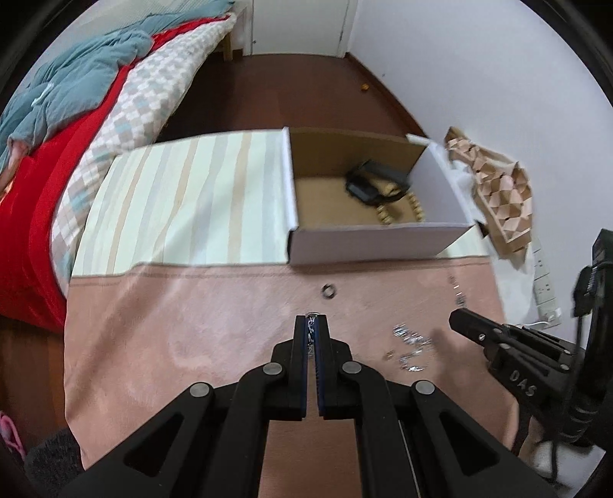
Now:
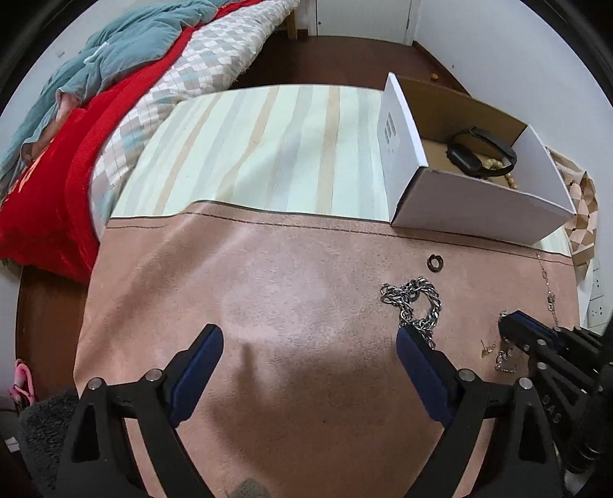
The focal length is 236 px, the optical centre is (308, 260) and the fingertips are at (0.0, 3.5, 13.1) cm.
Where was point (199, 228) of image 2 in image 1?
[142, 286]
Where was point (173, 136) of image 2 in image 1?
[113, 195]
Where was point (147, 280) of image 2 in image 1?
[111, 330]
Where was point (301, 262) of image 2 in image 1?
[221, 304]
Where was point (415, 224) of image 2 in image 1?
[309, 263]
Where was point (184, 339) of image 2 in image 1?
[145, 373]
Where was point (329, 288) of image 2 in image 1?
[244, 322]
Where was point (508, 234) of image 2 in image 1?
[405, 253]
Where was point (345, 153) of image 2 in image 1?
[251, 205]
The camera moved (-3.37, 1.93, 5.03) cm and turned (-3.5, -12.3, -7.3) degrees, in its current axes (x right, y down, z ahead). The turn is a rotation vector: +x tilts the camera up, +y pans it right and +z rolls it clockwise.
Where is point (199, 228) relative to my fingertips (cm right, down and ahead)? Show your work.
In image 1: (142, 286)
Lens distortion: too large to triangulate
Estimated depth ~ 16.6 cm
Right of the camera ~ -8.4 cm
Down from the camera ~ -2.4 cm
Offset = (right, down, depth) - fingertips = (-8.4, -2.4, 16.6) - (0.0, 3.5, 13.1) = (-8.4, -5.9, 3.5) cm
Between the fingers? no
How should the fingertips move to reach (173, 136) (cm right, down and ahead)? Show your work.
In image 1: (113, 195)
Lens distortion: too large to triangulate
Estimated depth ~ 22.7 cm
Right of the camera ~ -16.7 cm
Down from the camera ~ -15.4 cm
Offset = (right, down, depth) - fingertips = (-16.7, -15.4, 22.7) - (0.0, 3.5, 13.1) = (-16.7, -18.9, 9.6) cm
Between the fingers? no
